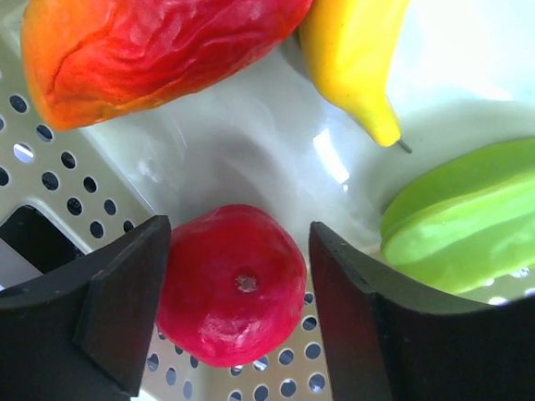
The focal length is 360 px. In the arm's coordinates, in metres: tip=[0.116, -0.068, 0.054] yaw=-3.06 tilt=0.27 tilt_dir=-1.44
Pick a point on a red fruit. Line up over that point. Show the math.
Red fruit: at (232, 295)
Spot straight below the gripper: (236, 229)
Gap right in the picture ≈ 0.000 m
Gap up in the picture ≈ -0.003 m
Picture right, in the arm's axes = (cos(yaw), sin(yaw)) = (cos(-3.06), sin(-3.06)) = (-0.997, -0.082)
Picture up, in the arm's axes = (-sin(yaw), cos(yaw)) = (0.082, -0.997)
Move = gap right × picture right + gap up × picture up = 0.000 × (-0.997, -0.082) + (-0.003) × (0.082, -0.997) = (0.000, 0.003) m
Target = tip + move = (0.116, -0.068) + (0.000, 0.003) = (0.116, -0.065) m
Distance to move = √(0.000² + 0.003²) = 0.003 m
Lined up to begin with (within 0.02 m)? 0.003 < 0.02, so yes
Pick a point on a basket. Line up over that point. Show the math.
Basket: at (271, 147)
Spot straight below the gripper: (236, 229)
Gap right in the picture ≈ 0.014 m
Gap up in the picture ≈ 0.015 m
Picture right, in the arm's axes = (cos(yaw), sin(yaw)) = (cos(-3.06), sin(-3.06)) = (-0.997, -0.082)
Picture up, in the arm's axes = (-sin(yaw), cos(yaw)) = (0.082, -0.997)
Move = gap right × picture right + gap up × picture up = 0.014 × (-0.997, -0.082) + 0.015 × (0.082, -0.997) = (-0.013, -0.016) m
Target = tip + move = (0.116, -0.068) + (-0.013, -0.016) = (0.103, -0.084) m
Distance to move = √((-0.013)² + (-0.016)²) = 0.021 m
Lined up to begin with (within 0.02 m)? 0.021 ≥ 0.02, so no
